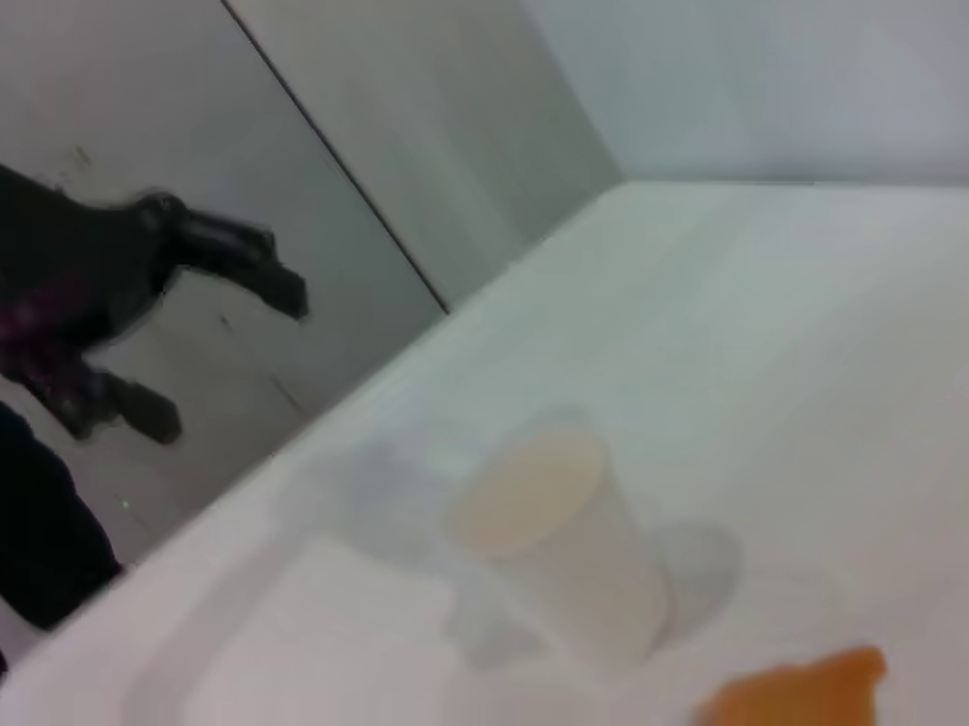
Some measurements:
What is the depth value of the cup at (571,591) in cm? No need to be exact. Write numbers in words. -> Thirty-eight centimetres.
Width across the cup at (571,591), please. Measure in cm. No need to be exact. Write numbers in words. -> Six centimetres.
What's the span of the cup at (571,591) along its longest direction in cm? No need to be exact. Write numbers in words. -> Nine centimetres.
